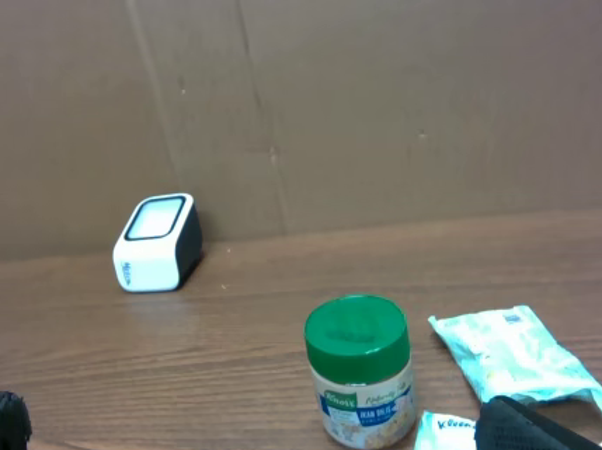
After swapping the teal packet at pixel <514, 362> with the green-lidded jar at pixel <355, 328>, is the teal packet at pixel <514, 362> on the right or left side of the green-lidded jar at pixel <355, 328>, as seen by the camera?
left

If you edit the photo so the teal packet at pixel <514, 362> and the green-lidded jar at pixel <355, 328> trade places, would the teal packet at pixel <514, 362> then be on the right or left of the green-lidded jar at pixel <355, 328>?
left

